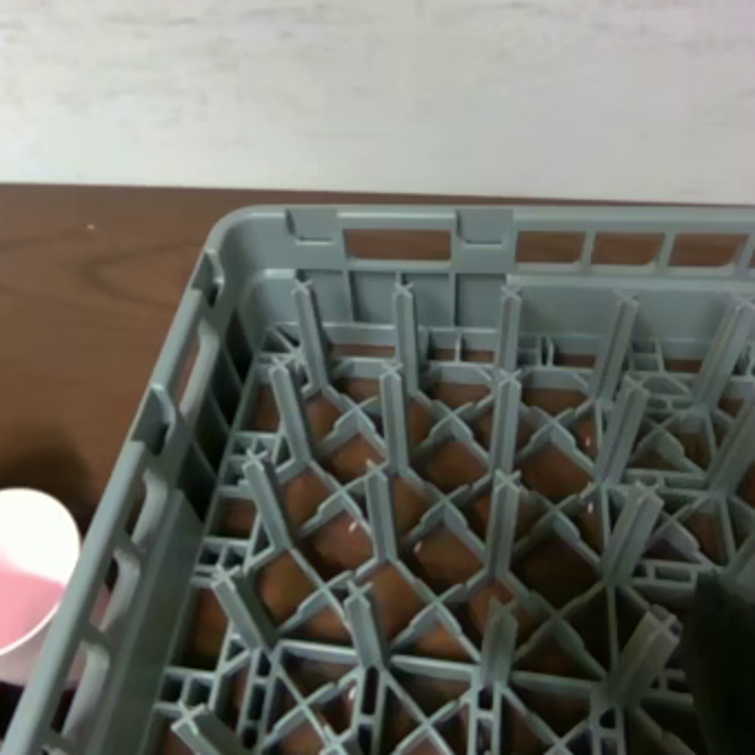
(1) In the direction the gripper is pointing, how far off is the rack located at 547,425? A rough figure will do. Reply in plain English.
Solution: 27 centimetres from the fingertips.
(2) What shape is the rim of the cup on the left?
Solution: Round
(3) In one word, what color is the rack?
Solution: Gray
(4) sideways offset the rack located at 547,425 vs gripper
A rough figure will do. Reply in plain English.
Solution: About 12 centimetres to the right, I think.
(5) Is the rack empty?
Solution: Yes, the visible part of the rack is empty.
